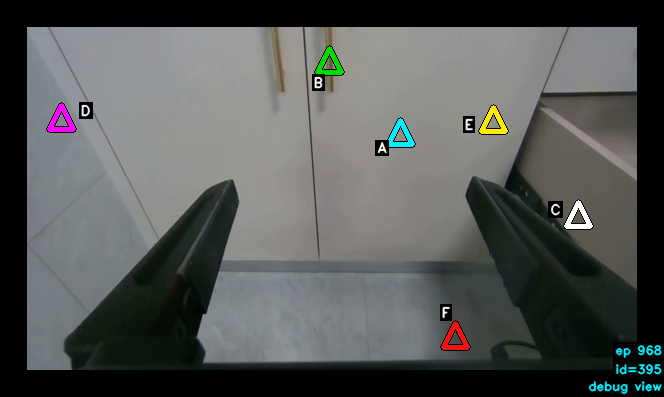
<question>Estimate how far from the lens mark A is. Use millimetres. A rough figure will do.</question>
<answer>The depth is 547 millimetres.</answer>
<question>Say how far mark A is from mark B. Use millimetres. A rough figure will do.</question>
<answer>The distance is about 182 millimetres.</answer>
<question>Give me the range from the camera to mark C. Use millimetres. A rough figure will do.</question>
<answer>About 448 millimetres.</answer>
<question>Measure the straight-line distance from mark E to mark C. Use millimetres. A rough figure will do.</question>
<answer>roughly 194 millimetres</answer>
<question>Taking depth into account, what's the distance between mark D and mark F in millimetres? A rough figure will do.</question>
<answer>Approximately 890 millimetres.</answer>
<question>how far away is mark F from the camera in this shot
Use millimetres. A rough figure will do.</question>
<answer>728 millimetres or so.</answer>
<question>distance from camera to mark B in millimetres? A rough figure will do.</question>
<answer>About 445 millimetres.</answer>
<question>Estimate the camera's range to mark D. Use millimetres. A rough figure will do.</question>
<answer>Somewhere near 507 millimetres.</answer>
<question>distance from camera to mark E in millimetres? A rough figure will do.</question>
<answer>About 525 millimetres.</answer>
